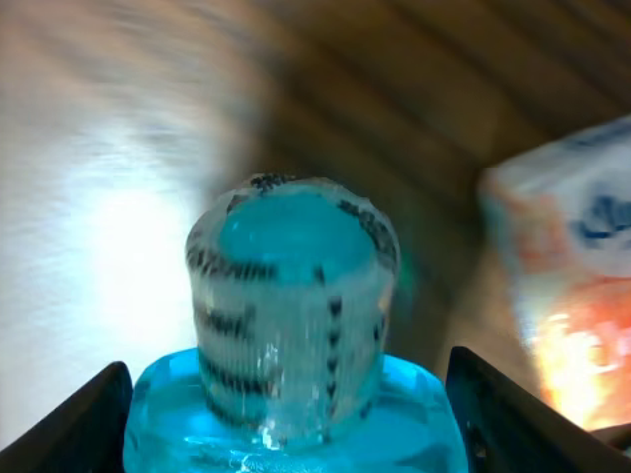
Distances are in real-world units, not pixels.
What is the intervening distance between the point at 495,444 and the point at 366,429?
2.1cm

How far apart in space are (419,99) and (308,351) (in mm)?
69

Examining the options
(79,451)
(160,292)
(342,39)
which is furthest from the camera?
(160,292)

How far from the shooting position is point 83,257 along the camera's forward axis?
0.119 meters

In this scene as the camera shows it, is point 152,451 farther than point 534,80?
No

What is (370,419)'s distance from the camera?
0.256ft

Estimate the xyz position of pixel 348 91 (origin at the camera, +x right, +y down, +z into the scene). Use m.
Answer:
(0.008, -0.035, 0.105)

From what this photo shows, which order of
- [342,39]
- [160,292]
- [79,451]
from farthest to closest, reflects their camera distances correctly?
[160,292] → [342,39] → [79,451]

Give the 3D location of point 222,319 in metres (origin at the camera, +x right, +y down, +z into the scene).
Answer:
(-0.015, 0.013, 0.068)

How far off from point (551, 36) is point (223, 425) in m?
0.108

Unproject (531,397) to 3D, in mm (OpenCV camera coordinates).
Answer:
(34, 25, 70)

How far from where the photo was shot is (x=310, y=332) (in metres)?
0.068

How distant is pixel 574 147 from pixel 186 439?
103mm

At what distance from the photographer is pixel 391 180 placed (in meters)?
0.115

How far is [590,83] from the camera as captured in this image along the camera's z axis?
107 millimetres

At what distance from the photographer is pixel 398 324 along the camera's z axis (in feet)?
0.438

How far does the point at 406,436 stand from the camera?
7.8 cm

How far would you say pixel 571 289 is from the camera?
0.327 feet

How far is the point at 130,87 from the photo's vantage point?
10.2 centimetres

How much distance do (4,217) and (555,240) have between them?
13.8cm

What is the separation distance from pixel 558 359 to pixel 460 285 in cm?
3.1

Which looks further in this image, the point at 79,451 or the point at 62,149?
the point at 62,149

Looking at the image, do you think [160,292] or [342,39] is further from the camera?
[160,292]
